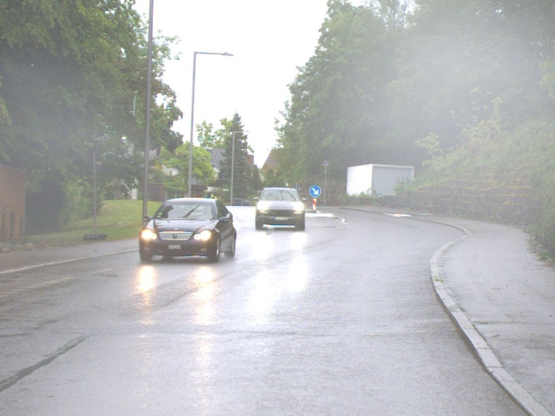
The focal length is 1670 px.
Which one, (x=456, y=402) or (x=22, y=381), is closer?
(x=456, y=402)

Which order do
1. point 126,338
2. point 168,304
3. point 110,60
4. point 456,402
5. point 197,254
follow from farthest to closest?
point 110,60 > point 197,254 > point 168,304 > point 126,338 > point 456,402

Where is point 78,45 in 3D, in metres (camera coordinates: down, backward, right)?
(-3.76, -38.82, -4.63)

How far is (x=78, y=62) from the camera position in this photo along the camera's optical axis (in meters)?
39.6

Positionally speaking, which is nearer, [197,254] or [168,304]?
[168,304]

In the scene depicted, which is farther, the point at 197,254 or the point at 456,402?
the point at 197,254

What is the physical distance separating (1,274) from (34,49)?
10236 mm

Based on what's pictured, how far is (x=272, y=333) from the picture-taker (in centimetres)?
1800

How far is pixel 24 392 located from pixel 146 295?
11.6 meters

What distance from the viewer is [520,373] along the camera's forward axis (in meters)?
13.9

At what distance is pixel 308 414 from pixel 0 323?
7.70 m

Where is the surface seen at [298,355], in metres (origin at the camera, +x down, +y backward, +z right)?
(1.36, -15.51, 0.20)

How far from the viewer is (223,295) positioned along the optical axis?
24.4m

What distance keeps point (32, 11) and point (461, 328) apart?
21012mm

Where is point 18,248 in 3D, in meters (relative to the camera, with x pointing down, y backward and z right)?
(0.87, -35.81, -5.56)

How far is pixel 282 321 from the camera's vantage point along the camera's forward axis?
19351mm

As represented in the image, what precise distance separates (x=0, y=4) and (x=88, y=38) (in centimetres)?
231

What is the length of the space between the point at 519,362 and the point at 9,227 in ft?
82.3

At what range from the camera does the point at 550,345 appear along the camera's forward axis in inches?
612

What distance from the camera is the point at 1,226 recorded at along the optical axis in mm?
37295

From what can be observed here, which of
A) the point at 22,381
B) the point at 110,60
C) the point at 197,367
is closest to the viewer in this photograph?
the point at 22,381

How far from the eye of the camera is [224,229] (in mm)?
36615

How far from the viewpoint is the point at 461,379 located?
1383 centimetres
